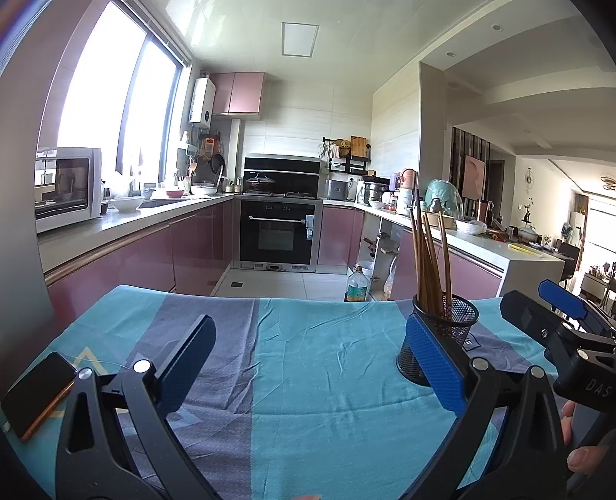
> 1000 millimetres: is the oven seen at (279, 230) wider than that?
No.
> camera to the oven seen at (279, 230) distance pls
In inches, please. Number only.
93.5
